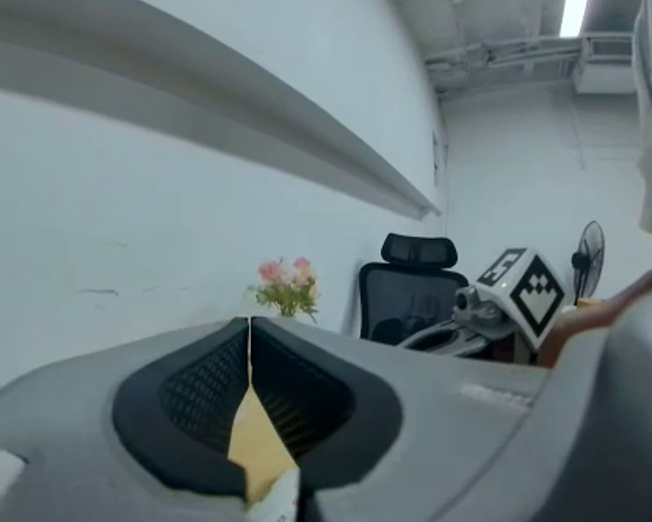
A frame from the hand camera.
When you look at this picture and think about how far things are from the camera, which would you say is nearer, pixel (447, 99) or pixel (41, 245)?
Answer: pixel (41, 245)
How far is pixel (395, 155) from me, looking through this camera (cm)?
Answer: 115.2 centimeters
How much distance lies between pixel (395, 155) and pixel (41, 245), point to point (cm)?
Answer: 136.1 centimeters
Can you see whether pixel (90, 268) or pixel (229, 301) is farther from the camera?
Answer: pixel (229, 301)
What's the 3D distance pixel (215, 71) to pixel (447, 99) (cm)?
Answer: 374.0 centimeters
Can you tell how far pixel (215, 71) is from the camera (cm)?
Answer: 36.3 centimeters
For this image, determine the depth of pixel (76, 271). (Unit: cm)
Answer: 28.7 centimeters
